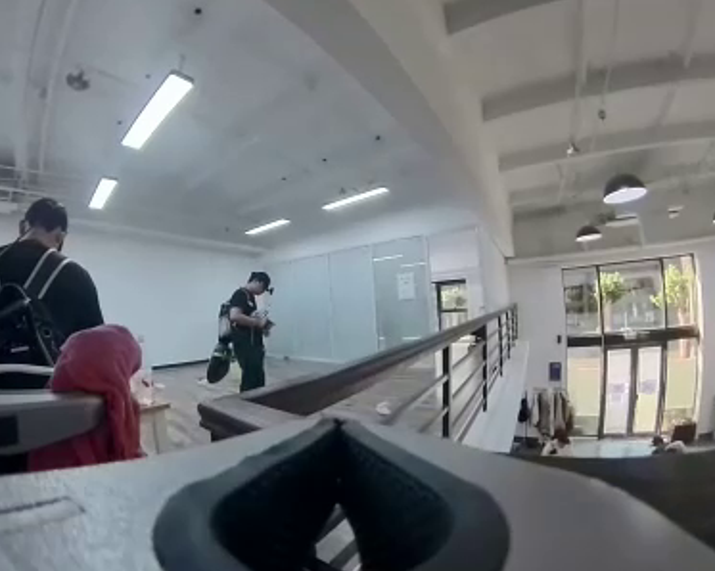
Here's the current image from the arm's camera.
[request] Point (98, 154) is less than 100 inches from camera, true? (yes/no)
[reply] no
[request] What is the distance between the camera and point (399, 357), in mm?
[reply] 991 millimetres
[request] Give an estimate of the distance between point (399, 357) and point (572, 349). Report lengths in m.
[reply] 7.238 metres
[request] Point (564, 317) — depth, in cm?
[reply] 610.7 centimetres
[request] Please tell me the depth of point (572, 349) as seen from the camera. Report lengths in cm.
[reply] 603.9 centimetres
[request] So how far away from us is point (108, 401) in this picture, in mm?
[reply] 151 millimetres
